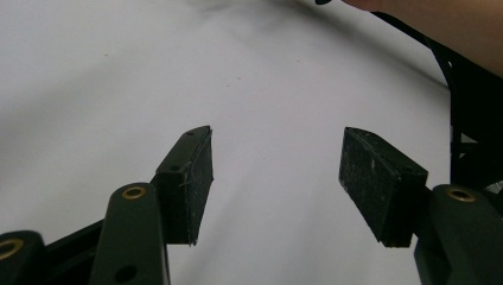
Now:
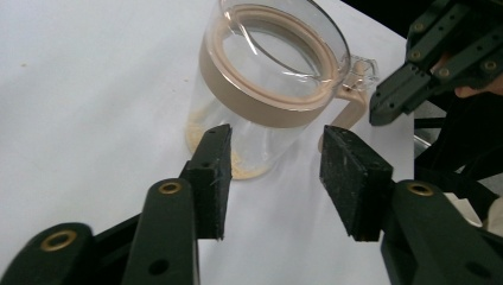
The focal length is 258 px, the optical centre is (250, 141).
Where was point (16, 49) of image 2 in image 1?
[100, 41]
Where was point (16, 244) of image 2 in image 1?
[99, 201]
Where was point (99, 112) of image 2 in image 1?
[164, 99]
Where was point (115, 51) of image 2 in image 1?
[178, 48]
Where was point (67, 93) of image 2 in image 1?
[139, 80]
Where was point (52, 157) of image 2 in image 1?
[127, 133]
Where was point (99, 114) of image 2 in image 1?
[164, 101]
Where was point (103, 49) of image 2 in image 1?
[169, 46]
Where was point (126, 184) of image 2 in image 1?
hidden
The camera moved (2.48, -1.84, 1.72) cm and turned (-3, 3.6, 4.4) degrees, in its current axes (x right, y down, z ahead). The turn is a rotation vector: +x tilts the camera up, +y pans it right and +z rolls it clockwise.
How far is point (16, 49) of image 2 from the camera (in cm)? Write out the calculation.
Match in image 1: (100, 41)
Lens distortion: small
Without the rotation = (100, 41) rotated by (3, -3.6, -4.4) degrees = (66, 34)
Shift in x = 66 - 16 = 50 px
Pixels from centre = 66 - 250 = -184 px
Depth = (focal length · move right - pixels from centre · move ahead) / shift = (258 · 2.48 - (-184) · 1.72) / 50 = (639.84 - (-316.48)) / 50 = 956.32 / 50 = 19.1 cm
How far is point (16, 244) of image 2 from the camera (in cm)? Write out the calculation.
Match in image 1: (99, 201)
Lens distortion: small
Without the rotation = (99, 201) rotated by (3, -3.6, -4.4) degrees = (83, 201)
Shift in x = 83 - 16 = 67 px
Pixels from centre = 83 - 250 = -167 px
Depth = (focal length · move right - pixels from centre · move ahead) / shift = (258 · 2.48 - (-167) · 1.72) / 67 = (639.84 - (-287.24)) / 67 = 927.08 / 67 = 13.8 cm
